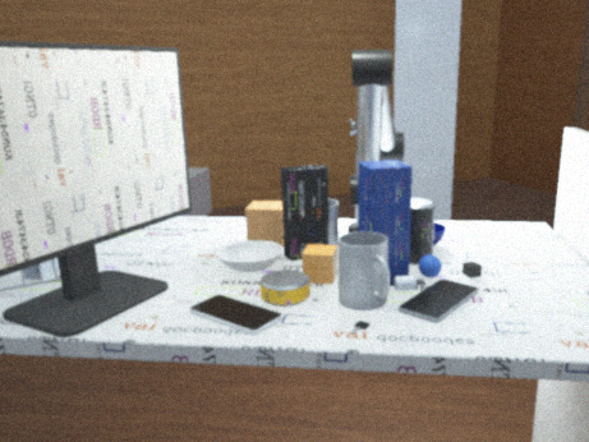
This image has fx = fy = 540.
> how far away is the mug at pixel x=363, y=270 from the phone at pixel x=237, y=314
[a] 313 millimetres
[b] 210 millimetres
[b] 210 millimetres
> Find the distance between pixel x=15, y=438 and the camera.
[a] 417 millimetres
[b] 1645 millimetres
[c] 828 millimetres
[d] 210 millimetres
[b] 1645 millimetres
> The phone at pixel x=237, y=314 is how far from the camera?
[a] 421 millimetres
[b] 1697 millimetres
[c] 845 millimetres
[c] 845 millimetres
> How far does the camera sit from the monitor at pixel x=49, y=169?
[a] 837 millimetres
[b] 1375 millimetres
[a] 837 millimetres
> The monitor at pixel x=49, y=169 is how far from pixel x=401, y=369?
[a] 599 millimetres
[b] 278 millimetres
[a] 599 millimetres
